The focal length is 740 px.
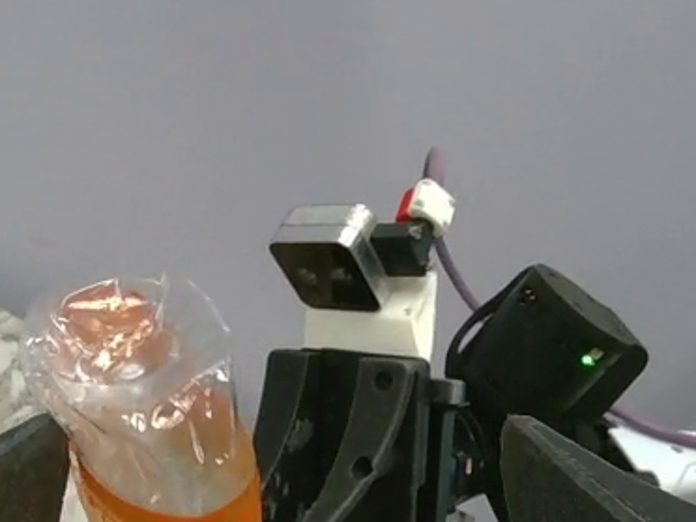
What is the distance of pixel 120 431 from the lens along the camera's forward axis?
131mm

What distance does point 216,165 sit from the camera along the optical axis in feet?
2.395

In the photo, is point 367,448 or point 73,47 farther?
point 73,47

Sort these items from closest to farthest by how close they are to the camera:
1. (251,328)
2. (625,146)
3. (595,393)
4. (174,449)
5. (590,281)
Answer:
(174,449), (595,393), (625,146), (590,281), (251,328)

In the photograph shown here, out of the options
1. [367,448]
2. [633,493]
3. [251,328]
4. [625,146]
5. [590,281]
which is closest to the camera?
[633,493]

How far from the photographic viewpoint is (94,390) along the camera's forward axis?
13.8 centimetres

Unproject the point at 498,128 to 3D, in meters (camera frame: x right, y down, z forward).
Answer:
(0.133, -0.116, 0.674)

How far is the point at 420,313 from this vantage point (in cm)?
29.7

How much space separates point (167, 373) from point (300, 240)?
0.490 ft

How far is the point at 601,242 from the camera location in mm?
692

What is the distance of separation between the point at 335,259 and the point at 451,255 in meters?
0.448

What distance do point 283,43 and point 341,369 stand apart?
0.460 metres

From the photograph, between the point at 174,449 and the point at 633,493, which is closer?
the point at 633,493

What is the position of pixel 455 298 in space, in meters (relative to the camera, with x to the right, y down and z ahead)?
(0.106, 0.038, 0.731)

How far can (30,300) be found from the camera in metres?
0.819

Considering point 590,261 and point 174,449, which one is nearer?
point 174,449

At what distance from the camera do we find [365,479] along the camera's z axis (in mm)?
250

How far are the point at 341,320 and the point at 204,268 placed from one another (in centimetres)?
48.7

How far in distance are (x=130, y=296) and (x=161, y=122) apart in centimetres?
59.6

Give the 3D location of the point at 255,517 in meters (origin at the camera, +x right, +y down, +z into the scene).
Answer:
(-0.019, 0.053, 0.145)

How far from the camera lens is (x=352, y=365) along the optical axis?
28.8 centimetres

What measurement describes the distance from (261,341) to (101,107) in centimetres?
28.6

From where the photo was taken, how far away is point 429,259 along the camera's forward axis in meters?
0.296
